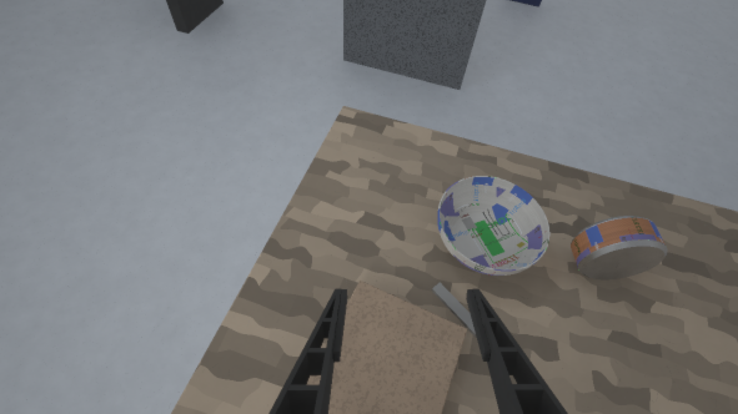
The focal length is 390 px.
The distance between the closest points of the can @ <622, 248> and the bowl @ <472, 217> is 1 in.
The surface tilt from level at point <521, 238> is 46°.
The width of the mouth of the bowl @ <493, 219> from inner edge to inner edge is 5 in.
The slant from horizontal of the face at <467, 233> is 0°.
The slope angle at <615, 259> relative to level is 90°.
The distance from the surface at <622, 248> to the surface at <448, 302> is 7 in.
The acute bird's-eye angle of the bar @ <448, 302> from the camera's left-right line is 51°.
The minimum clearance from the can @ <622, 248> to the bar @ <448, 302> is 5 in.
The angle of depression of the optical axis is 55°.
